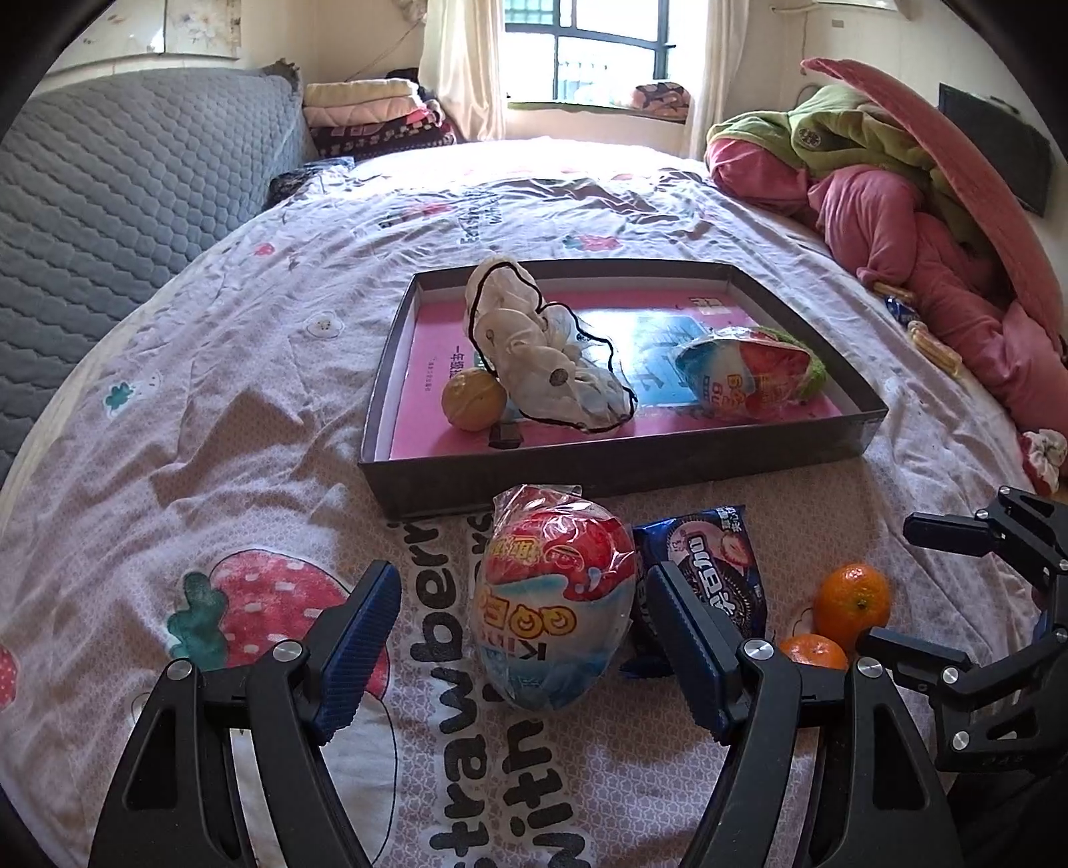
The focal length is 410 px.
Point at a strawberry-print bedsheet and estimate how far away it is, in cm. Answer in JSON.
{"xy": [201, 414], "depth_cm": 22.7}
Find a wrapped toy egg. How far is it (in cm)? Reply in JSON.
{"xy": [551, 605], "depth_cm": 10.9}
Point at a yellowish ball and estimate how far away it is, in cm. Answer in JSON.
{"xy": [472, 401], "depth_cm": 20.5}
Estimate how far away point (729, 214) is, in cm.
57.6
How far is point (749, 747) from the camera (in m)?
0.048
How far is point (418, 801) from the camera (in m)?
0.102
